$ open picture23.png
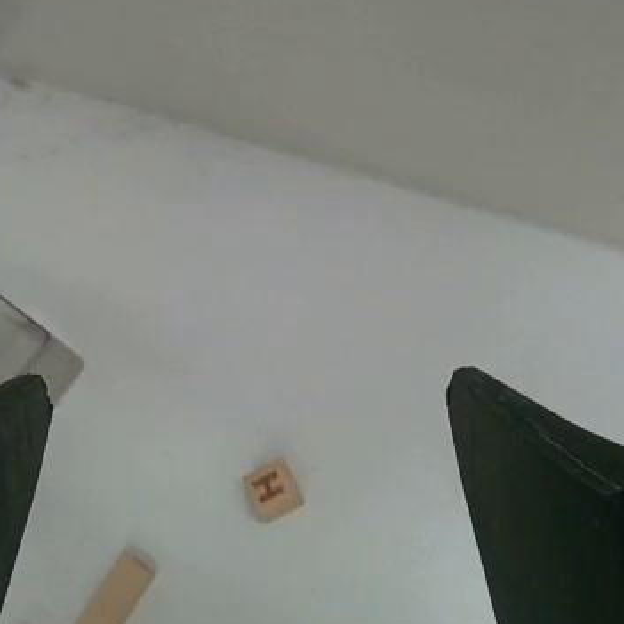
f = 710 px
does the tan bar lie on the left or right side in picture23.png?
left

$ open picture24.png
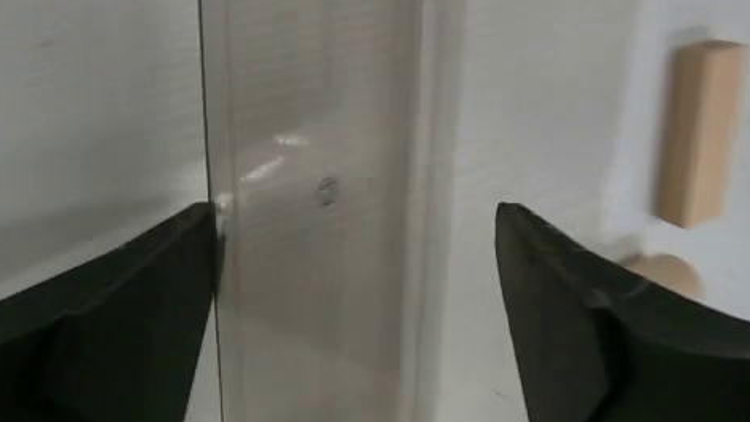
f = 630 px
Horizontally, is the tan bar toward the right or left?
right

